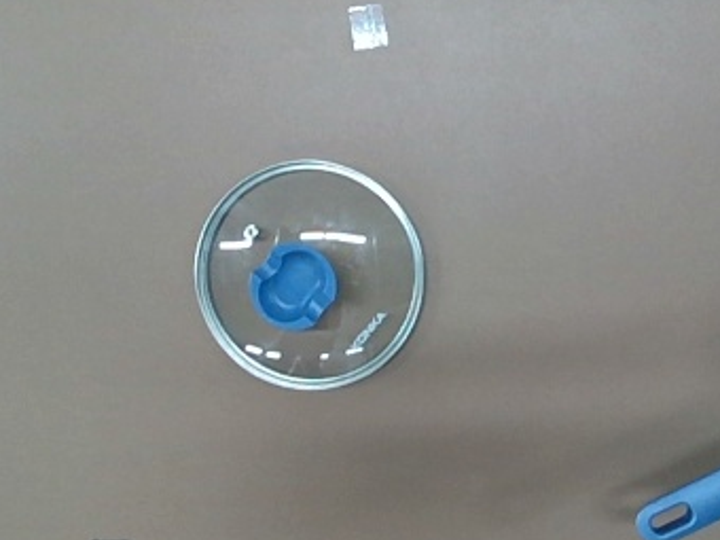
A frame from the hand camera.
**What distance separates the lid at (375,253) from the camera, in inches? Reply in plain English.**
The distance from the camera to the lid at (375,253) is 24.0 inches.

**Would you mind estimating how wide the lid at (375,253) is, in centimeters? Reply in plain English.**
The lid at (375,253) is approximately 17.3 centimeters in width.

